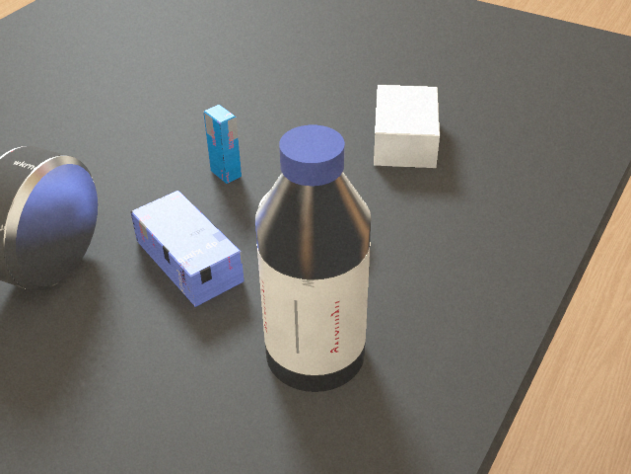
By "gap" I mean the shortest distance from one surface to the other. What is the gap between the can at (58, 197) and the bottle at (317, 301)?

14.0 cm

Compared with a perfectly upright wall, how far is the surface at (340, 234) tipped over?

28°

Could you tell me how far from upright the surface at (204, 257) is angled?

90°

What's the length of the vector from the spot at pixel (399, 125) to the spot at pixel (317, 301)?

22.8 cm

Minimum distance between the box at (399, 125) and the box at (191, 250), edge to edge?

14.4 cm

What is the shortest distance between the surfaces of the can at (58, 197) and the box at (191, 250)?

2.1 cm

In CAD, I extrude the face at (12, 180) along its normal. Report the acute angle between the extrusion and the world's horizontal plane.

73°

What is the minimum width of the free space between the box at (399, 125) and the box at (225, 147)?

9.9 cm

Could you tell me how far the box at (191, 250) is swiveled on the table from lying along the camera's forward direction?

37°

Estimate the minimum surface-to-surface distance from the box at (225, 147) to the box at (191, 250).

4.8 cm

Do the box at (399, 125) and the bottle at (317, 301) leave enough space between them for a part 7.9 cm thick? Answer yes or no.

Yes

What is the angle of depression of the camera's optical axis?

42°

